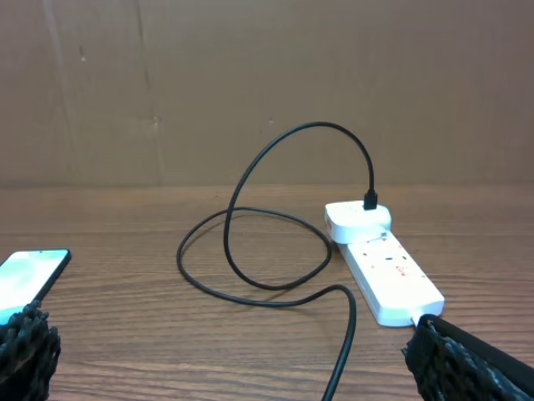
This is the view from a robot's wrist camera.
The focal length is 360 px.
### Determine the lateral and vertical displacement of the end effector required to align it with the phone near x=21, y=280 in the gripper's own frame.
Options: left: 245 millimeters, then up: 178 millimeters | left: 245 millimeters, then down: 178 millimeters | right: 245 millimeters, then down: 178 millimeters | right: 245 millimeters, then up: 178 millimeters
left: 245 millimeters, then down: 178 millimeters

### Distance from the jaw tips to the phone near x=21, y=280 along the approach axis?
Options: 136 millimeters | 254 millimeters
254 millimeters

